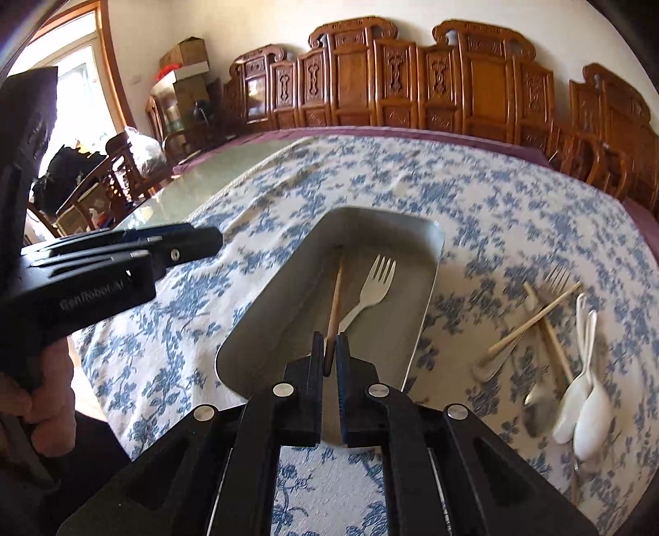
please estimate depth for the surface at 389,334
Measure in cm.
21.0cm.
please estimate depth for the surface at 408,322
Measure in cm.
21.4cm.
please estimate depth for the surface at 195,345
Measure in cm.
22.9cm.
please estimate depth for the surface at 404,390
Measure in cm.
17.4cm.
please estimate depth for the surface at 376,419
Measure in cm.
7.1cm.
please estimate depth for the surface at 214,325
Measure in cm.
24.5cm.
